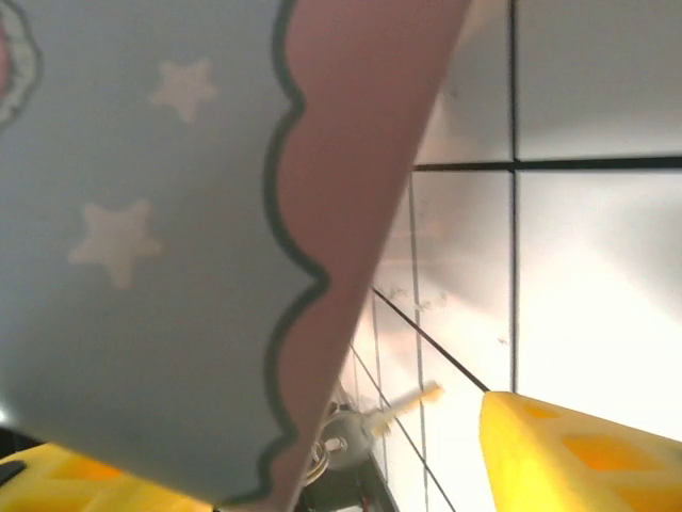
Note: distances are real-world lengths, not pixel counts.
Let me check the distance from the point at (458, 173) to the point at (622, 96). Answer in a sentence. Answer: The straight-line distance between the point at (458, 173) and the point at (622, 96) is 86 mm.
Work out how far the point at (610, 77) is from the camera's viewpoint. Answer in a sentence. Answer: Along the camera's viewing axis, the point at (610, 77) is 106 mm out.
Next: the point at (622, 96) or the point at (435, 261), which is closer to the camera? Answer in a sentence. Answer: When the point at (622, 96) and the point at (435, 261) are compared by distance to the camera, the closer is the point at (622, 96).
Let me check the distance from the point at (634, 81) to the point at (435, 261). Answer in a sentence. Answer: Going straight from the point at (634, 81) to the point at (435, 261) covers 136 mm.
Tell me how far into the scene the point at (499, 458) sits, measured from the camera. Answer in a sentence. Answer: The distance from the camera to the point at (499, 458) comes out to 83 mm.
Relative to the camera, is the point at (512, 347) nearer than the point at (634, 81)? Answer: no
